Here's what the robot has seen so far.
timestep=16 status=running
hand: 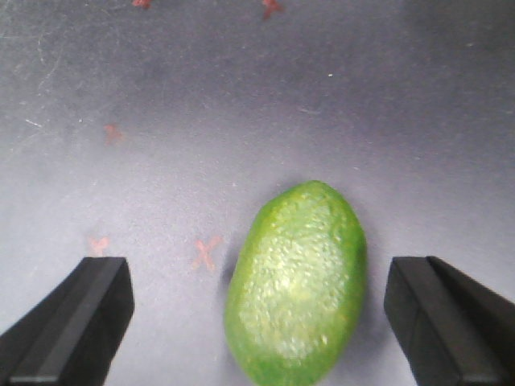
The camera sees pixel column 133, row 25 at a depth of 24.4 cm.
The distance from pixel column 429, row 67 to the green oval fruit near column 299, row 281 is 13.9 cm.
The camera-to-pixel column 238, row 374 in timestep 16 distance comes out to 19.6 cm.
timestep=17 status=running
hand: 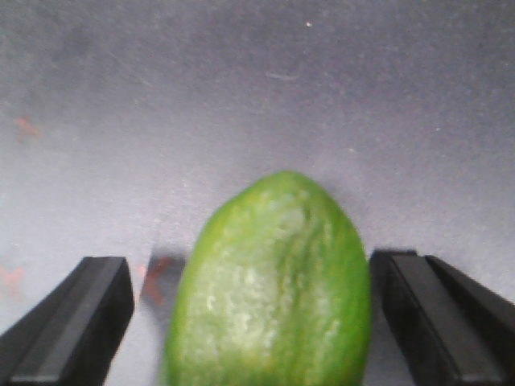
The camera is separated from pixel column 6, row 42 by 19.1 cm.
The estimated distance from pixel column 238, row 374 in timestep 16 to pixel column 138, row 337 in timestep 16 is 5.5 cm.
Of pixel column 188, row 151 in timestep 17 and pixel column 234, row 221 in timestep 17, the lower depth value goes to pixel column 234, row 221 in timestep 17.
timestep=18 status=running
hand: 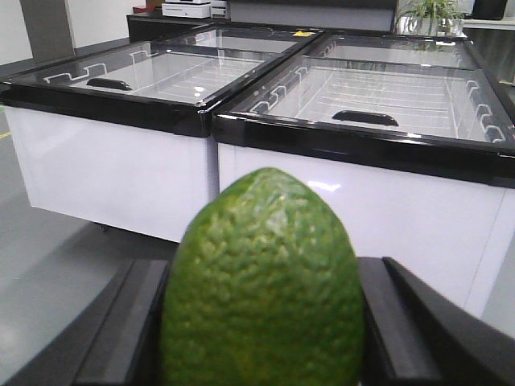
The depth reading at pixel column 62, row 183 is 145.9 cm.
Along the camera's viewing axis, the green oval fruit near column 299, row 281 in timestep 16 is 15.9 cm out.
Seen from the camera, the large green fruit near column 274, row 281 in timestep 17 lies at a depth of 9.4 cm.
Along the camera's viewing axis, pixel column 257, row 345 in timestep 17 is 9.0 cm out.
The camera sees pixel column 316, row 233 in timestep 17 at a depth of 10.3 cm.
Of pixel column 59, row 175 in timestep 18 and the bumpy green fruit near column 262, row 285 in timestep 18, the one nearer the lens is the bumpy green fruit near column 262, row 285 in timestep 18.
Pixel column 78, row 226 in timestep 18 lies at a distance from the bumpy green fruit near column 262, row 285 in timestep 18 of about 218.8 cm.
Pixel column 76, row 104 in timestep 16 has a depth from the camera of 23.8 cm.
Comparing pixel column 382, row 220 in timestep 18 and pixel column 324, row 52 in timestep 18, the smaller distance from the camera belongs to pixel column 382, row 220 in timestep 18.
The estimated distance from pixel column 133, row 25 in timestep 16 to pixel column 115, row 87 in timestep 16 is 4.1 cm.
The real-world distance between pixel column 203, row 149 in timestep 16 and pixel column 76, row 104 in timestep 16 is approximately 8.4 cm.
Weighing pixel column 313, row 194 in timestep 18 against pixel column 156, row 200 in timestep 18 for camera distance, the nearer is pixel column 313, row 194 in timestep 18.
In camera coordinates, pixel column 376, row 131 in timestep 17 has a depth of 15.4 cm.
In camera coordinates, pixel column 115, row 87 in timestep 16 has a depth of 23.7 cm.
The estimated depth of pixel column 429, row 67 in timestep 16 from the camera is 21.7 cm.
